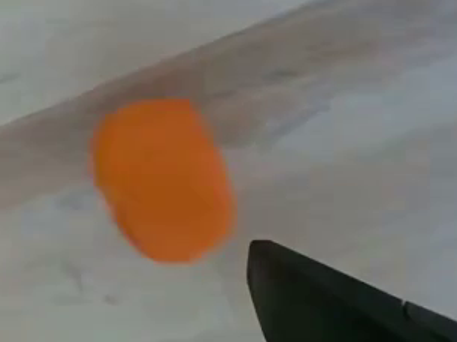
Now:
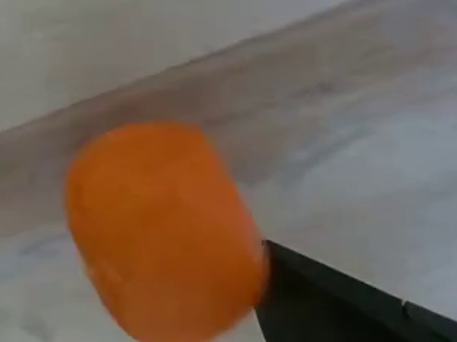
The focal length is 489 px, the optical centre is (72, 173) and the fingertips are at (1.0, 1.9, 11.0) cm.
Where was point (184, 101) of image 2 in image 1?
[177, 83]
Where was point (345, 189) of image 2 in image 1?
[310, 153]
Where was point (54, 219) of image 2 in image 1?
[85, 177]
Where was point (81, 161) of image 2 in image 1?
[102, 131]
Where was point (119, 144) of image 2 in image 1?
[129, 118]
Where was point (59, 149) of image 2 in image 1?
[89, 120]
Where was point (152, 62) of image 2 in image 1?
[154, 53]
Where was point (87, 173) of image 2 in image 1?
[107, 141]
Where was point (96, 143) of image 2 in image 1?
[113, 117]
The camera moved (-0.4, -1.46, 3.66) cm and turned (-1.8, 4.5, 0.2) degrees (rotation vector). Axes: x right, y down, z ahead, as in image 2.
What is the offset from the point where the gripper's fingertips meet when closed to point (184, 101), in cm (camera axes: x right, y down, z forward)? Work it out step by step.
Same point in image 1: (177, 83)
Lens distortion: small
Without the rotation = (177, 83) rotated by (1.8, -4.5, -0.2) degrees = (138, 68)
Disparity in x = 138 - 184 = -46 px
Pixels from centre = 138 - 72 = 66 px
Depth = (focal length · move right - pixels from centre · move ahead) / disparity = (489 · (-0.4) - 66 · 3.66) / (-46) = (-195.6 - 241.56) / (-46) = -437.16 / (-46) = 9.5 cm
Right of the camera = (x - centre x) · depth / focal length = (184 - 72) · 9.5 / 489 = 2.2 cm
Down from the camera = (y - centre y) · depth / focal length = (101 - 173) · 9.5 / 489 = -1.4 cm
From the fingertips = (right, down, depth) - fingertips = (2.2, -1.4, 9.5) - (1.0, 1.9, 11.0) = (1.2, -3.3, -1.5) cm
Between the fingers? no
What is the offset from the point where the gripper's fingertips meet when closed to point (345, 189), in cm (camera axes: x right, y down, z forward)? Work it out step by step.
Same point in image 1: (310, 153)
Lens distortion: small
Without the rotation = (310, 153) rotated by (1.8, -4.5, -0.2) degrees = (264, 138)
Disparity in x = 264 - 345 = -81 px
Pixels from centre = 264 - 72 = 192 px
Depth = (focal length · move right - pixels from centre · move ahead) / disparity = (489 · (-0.4) - 192 · 3.66) / (-81) = (-195.6 - 702.72) / (-81) = -898.32 / (-81) = 11.1 cm
Right of the camera = (x - centre x) · depth / focal length = (345 - 72) · 11.1 / 489 = 6.2 cm
Down from the camera = (y - centre y) · depth / focal length = (189 - 173) · 11.1 / 489 = 0.4 cm
From the fingertips = (right, down, depth) - fingertips = (6.2, 0.4, 11.1) - (1.0, 1.9, 11.0) = (5.2, -1.5, 0.1) cm
Between the fingers? no
